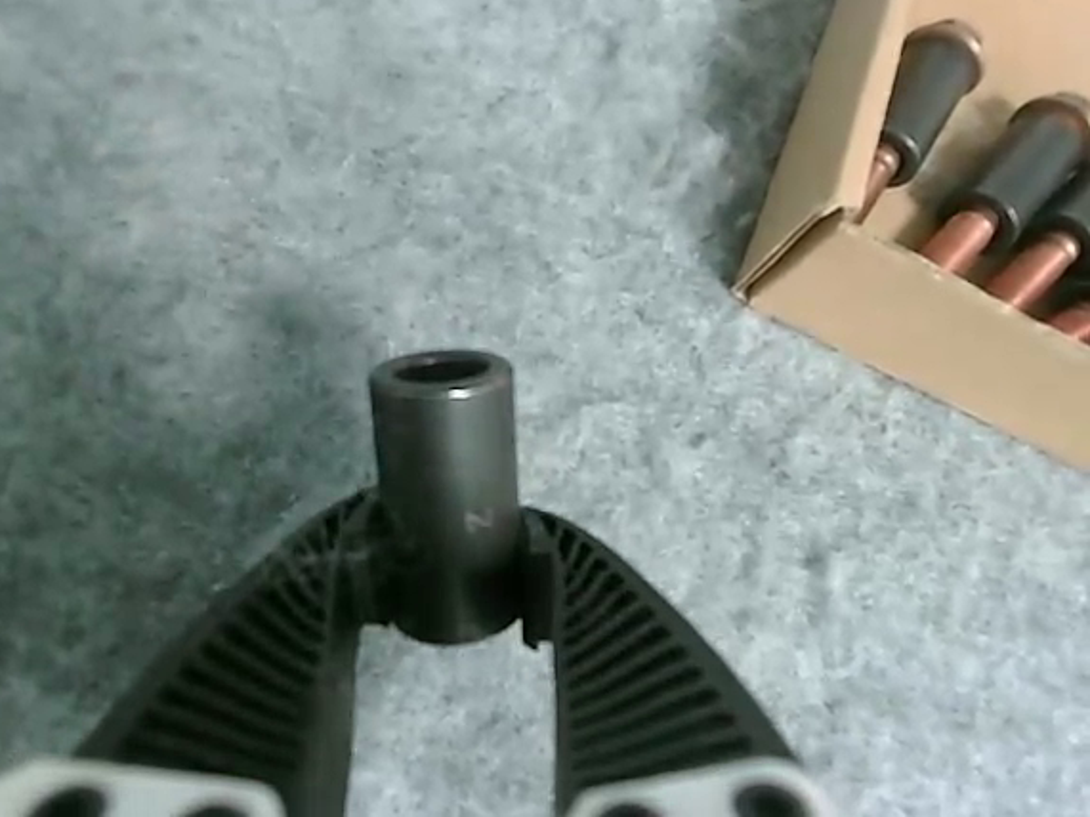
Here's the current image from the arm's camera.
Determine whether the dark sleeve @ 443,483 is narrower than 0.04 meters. Yes
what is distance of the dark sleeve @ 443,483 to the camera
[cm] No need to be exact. 10 centimeters
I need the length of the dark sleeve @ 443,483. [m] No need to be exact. 0.04 meters
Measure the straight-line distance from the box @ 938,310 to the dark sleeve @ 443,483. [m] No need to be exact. 0.11 meters
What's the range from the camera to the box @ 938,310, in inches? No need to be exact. 6 inches
